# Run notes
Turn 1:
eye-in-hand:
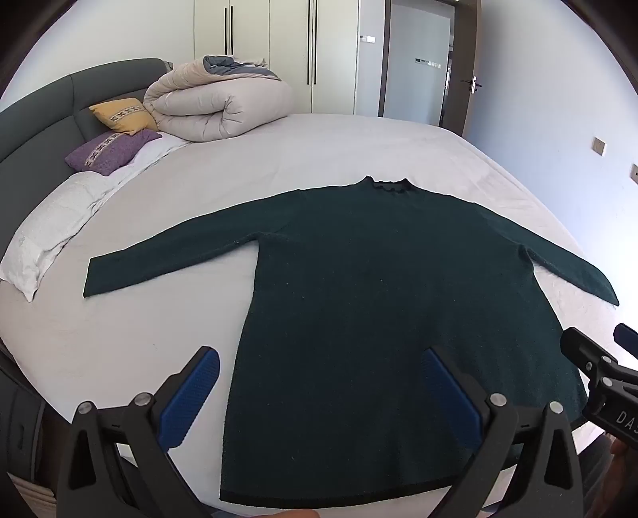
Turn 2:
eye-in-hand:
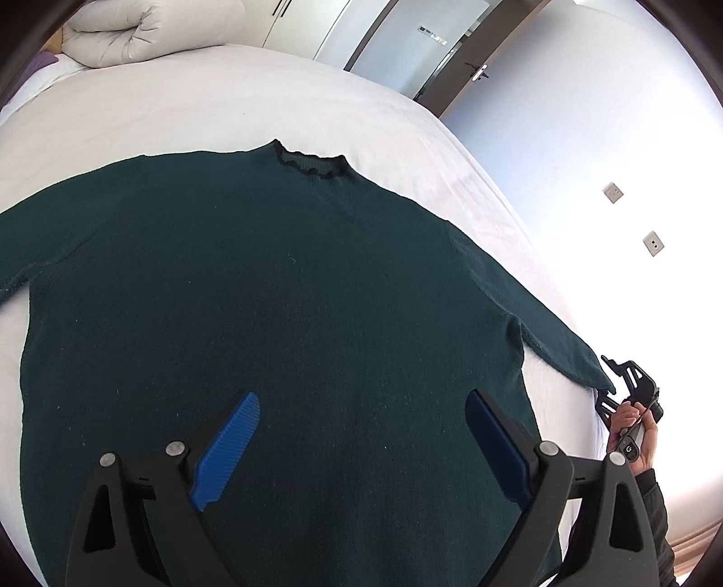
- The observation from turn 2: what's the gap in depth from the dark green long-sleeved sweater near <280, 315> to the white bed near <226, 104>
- That's about 15.2 cm.
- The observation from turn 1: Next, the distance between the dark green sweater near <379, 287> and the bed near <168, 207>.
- It's about 52.6 cm.
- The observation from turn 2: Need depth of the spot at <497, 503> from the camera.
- Approximately 18.3 cm.
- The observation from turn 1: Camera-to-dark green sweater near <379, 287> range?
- Estimated at 31.1 cm.
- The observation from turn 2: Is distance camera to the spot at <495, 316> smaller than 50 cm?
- yes
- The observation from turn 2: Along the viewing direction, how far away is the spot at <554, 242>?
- Maybe 123.8 cm.
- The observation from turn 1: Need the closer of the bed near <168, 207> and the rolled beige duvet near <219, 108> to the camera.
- Looks like the bed.
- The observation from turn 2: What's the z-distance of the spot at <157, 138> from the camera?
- Depth: 23.2 cm.
